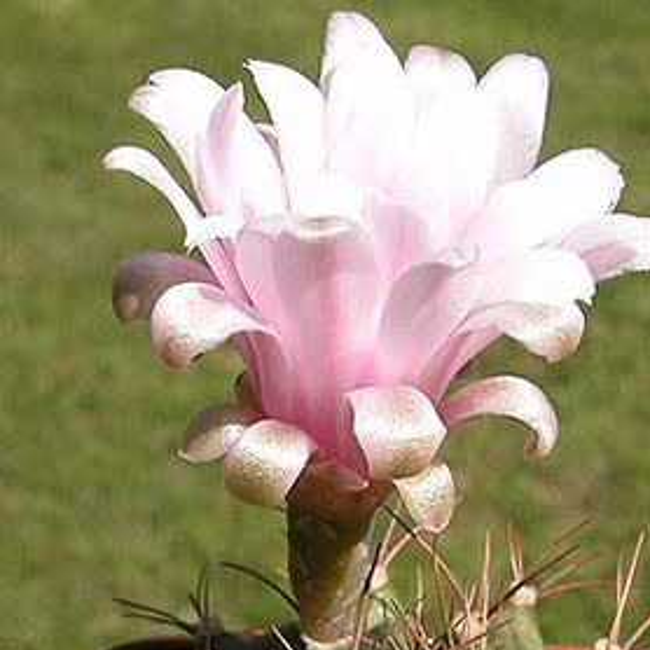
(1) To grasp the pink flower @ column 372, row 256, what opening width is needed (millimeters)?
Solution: 50 mm.
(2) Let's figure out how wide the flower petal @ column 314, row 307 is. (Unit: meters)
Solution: 0.011 m.
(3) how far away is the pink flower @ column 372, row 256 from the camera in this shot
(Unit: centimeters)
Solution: 26.8 cm.
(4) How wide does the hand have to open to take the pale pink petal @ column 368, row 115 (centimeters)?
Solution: 0.8 cm.
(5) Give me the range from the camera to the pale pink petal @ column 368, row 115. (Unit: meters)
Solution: 0.278 m.
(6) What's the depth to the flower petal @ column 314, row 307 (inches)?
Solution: 10.7 in.
